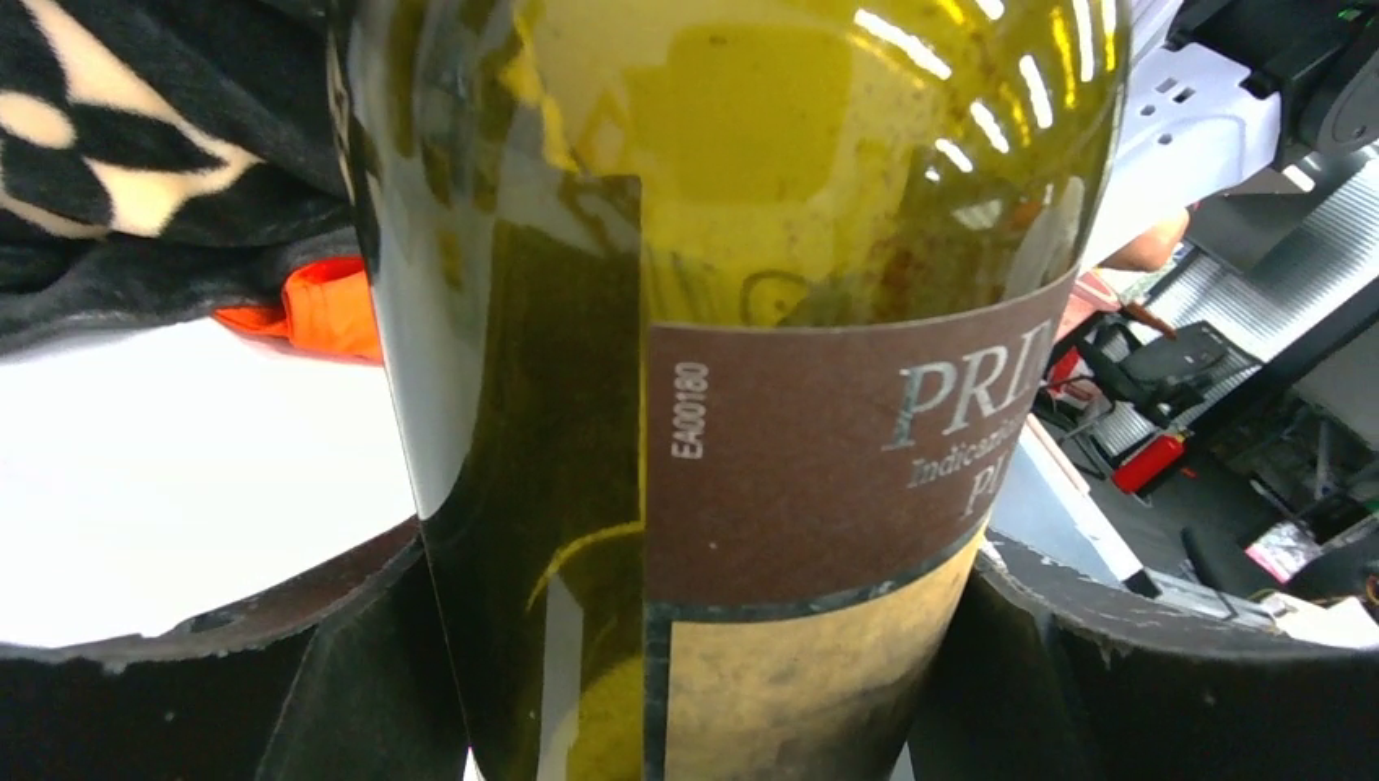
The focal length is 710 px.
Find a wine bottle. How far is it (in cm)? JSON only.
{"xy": [726, 210], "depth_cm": 5.3}
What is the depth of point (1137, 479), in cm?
309.5
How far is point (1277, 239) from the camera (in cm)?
308.8
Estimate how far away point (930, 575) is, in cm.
7.6
